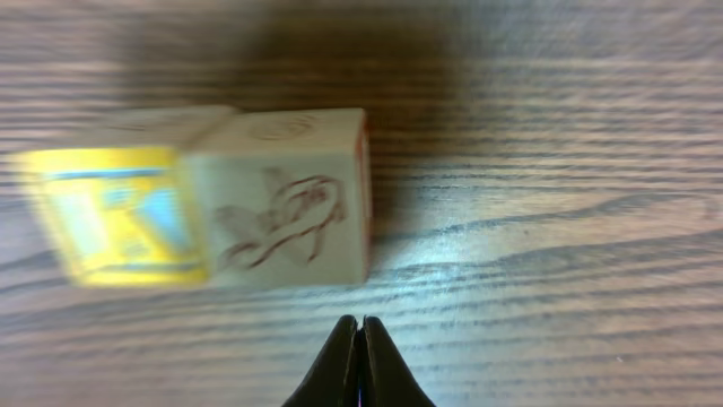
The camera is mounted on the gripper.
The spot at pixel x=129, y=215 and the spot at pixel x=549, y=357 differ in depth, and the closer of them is the spot at pixel x=129, y=215.
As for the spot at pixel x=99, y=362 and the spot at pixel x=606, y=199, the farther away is the spot at pixel x=99, y=362.
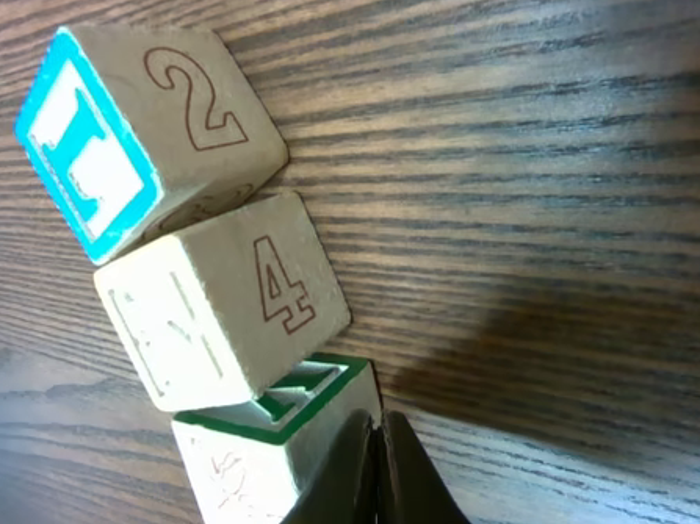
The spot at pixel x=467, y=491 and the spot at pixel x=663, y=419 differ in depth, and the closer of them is the spot at pixel x=663, y=419.
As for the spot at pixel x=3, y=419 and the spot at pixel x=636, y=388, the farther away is the spot at pixel x=3, y=419.
